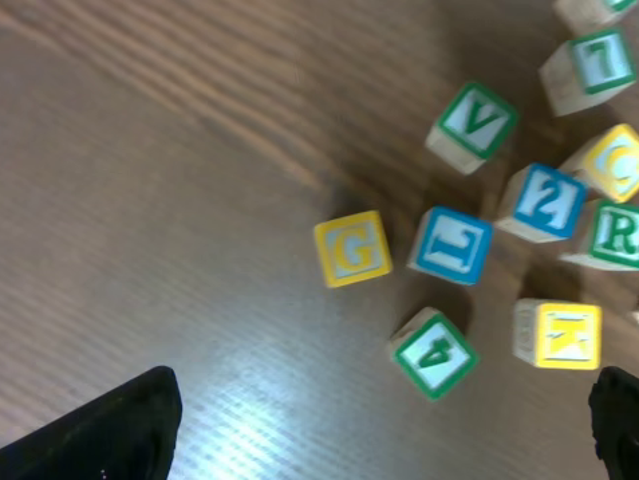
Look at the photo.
**How far is the yellow block at (350, 240) beyond where the jaws currently end, along the gripper axis?**
4.3 in

**Would a move to the left bring the gripper in line with the yellow block at (350, 240)? Yes or no?**
Yes

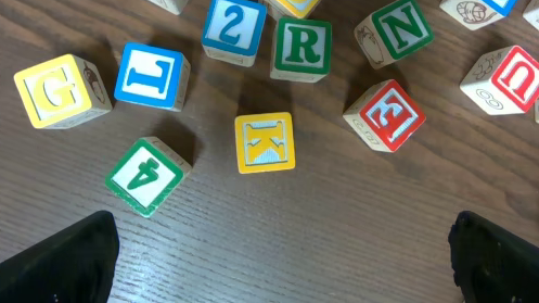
**How far is the yellow block at (265, 147) beyond where the jaws currently end, along the gripper axis?**
3.4 in

